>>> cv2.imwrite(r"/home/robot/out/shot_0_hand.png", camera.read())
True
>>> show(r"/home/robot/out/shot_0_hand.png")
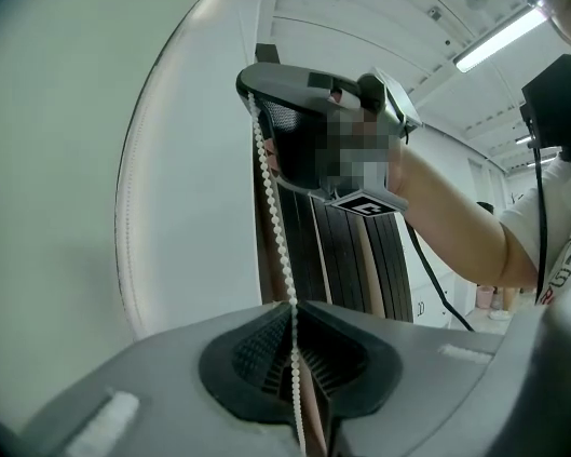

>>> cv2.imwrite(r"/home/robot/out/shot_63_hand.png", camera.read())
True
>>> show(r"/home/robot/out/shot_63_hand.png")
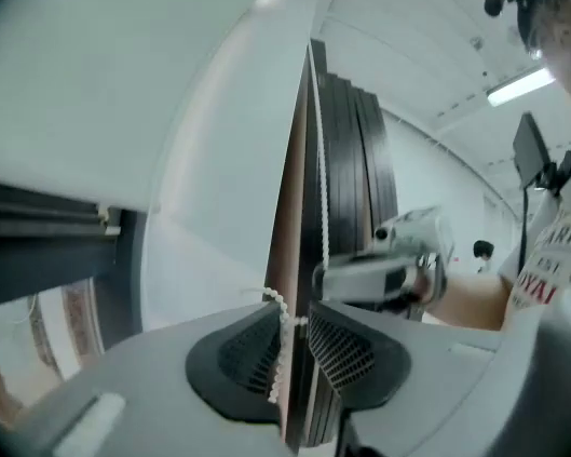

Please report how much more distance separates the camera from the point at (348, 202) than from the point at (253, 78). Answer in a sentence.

Behind the point at (253, 78), at a greater camera distance, sits the point at (348, 202), by 0.196 m.

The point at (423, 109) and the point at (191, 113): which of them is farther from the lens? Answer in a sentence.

Between the point at (423, 109) and the point at (191, 113), the greater distance from the camera belongs to the point at (423, 109).

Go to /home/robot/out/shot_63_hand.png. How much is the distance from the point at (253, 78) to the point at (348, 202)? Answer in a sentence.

In the real scene, the point at (253, 78) and the point at (348, 202) are separated by 0.438 m, point to point.

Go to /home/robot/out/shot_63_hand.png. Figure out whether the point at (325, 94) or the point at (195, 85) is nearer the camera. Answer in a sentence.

Measured from the camera, the closer of the point at (195, 85) and the point at (325, 94) is the point at (195, 85).

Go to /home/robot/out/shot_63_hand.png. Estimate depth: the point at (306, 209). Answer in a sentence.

The image puts the point at (306, 209) at a depth of 0.373 m.

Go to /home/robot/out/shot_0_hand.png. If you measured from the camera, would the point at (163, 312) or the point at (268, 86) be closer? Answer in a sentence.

Of the point at (163, 312) and the point at (268, 86), the one in front from the camera's view is the point at (268, 86).

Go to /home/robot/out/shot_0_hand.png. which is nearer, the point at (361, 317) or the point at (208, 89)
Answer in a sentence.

For the point at (361, 317) versus the point at (208, 89), closer to the camera is the point at (361, 317).

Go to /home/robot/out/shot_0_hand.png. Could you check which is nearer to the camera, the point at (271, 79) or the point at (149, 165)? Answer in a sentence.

Of the point at (271, 79) and the point at (149, 165), the lower depth value goes to the point at (271, 79).

